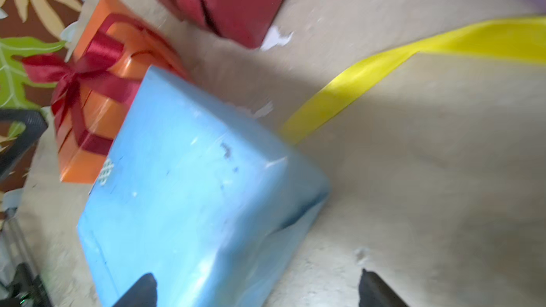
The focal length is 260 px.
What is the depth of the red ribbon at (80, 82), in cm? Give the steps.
Real size: about 12.5 cm
Edges: (54, 122), (124, 15)
Size in the image = sqrt((124 - 54)^2 + (122 - 15)^2) = 128 px
Distance = focal length * real size / size in the image = 260 * 12.5 / 128 = 25.4 cm
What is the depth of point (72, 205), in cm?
40.1
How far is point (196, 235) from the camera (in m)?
0.125
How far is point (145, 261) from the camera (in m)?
0.143
